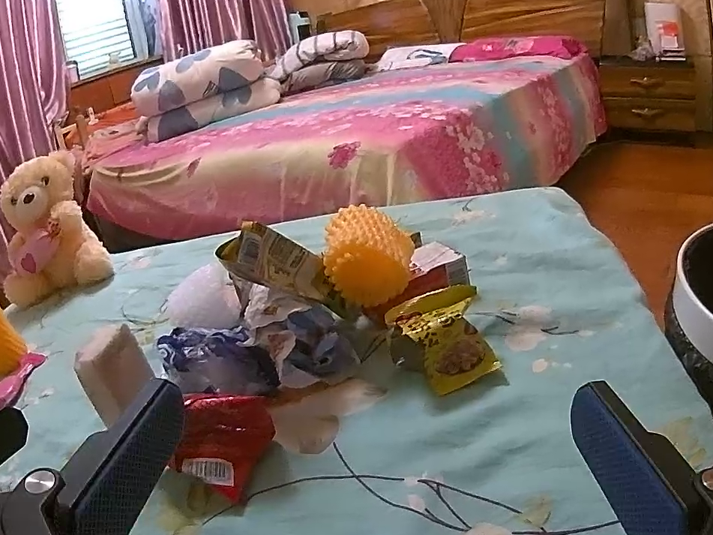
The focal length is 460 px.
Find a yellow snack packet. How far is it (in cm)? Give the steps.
Position in the image: (434, 338)
Edge pixels: (424, 294), (455, 390)
Apparent size = √((455 - 424)² + (390 - 294)²) = 101 px
Actual size ≈ 6.0 cm
Depth = focal length · actual size / apparent size = 460 · 6.0 / 101 = 27.3 cm
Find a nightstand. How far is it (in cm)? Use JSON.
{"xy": [647, 97], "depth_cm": 172.8}
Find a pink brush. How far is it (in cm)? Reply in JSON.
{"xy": [5, 392], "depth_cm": 30.2}
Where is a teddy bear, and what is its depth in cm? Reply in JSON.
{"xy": [55, 253], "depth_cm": 47.9}
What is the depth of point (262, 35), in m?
2.824
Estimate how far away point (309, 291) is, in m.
0.269
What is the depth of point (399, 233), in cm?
30.6
